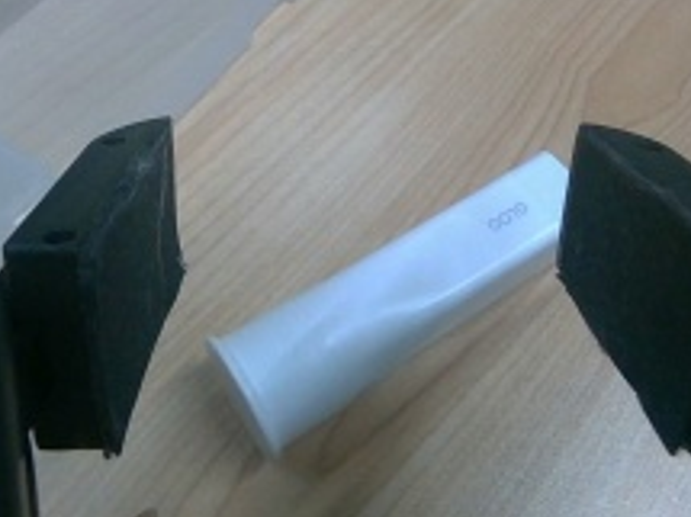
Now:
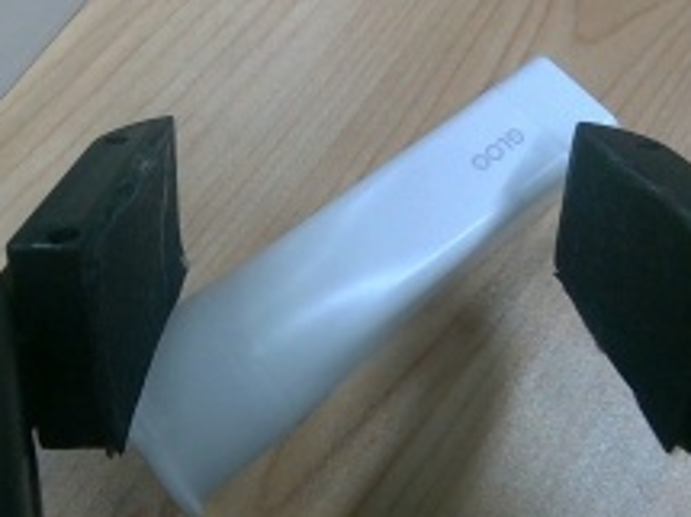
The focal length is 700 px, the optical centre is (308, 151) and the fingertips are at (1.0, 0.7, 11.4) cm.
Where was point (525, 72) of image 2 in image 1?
[534, 161]
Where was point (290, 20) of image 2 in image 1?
[359, 115]
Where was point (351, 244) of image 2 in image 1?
[386, 279]
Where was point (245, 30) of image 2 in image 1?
[324, 120]
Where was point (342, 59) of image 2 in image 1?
[396, 146]
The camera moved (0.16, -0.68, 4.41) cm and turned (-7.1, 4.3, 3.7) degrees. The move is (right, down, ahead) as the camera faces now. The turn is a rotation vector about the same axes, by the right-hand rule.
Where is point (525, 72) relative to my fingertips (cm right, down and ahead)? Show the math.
In image 1: (534, 161)
Lens distortion: small
With the camera's turn undone = (534, 161) rotated by (7.1, -4.3, -3.7) degrees = (476, 62)
Disparity in x = 476 - 525 = -49 px
Pixels from centre = 476 - 308 = 168 px
Depth = (focal length * move right - pixels from centre * move ahead) / disparity = (700 * 0.16 - 168 * 4.41) / (-49) = (112 - 740.88) / (-49) = -628.88 / (-49) = 12.8 cm
Right of the camera = (x - centre x) * depth / focal length = (525 - 308) * 12.8 / 700 = 4.0 cm
Down from the camera = (y - centre y) * depth / focal length = (72 - 151) * 12.8 / 700 = -1.4 cm
Offset = (right, down, depth) - fingertips = (4.0, -1.4, 12.8) - (1.0, 0.7, 11.4) = (3.0, -2.1, 1.4) cm
Between the fingers? no
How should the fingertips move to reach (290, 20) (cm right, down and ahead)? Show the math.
In image 1: (359, 115)
Lens distortion: small, but the parallax is too slight for a reliable depth
Depth ≈ 14.8 cm
Right of the camera = (x - centre x) * depth / focal length = (290 - 308) * 14.8 / 700 = -0.4 cm
Down from the camera = (y - centre y) * depth / focal length = (20 - 151) * 14.8 / 700 = -2.8 cm
Offset = (right, down, depth) - fingertips = (-0.4, -2.8, 14.8) - (1.0, 0.7, 11.4) = (-1.4, -3.5, 3.4) cm
Between the fingers? no
